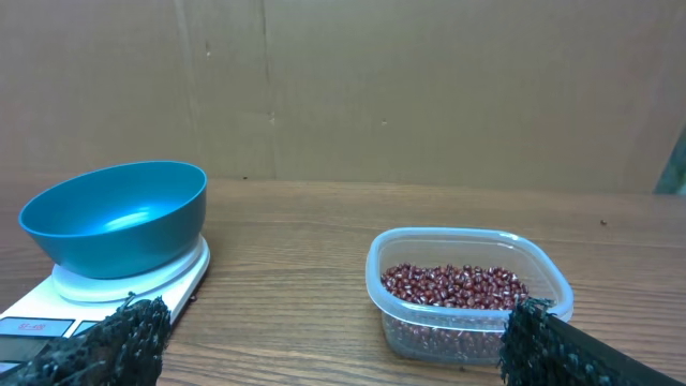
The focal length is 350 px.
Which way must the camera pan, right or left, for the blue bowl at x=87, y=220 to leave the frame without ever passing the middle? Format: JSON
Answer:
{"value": "right"}
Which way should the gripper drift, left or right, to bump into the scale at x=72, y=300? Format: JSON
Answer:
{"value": "left"}
